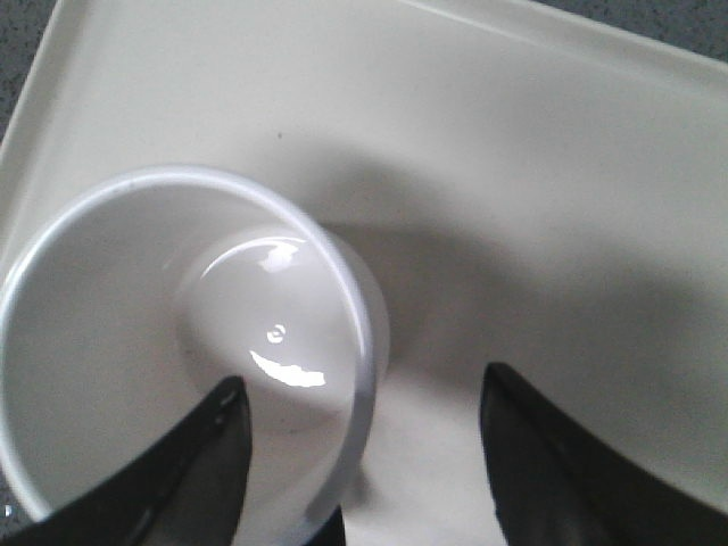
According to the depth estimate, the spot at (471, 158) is 204 mm from the camera.
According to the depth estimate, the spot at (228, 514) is 95 mm from the camera.
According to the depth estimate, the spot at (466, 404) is 200 mm from the camera.
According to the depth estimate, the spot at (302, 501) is 134 mm from the camera.
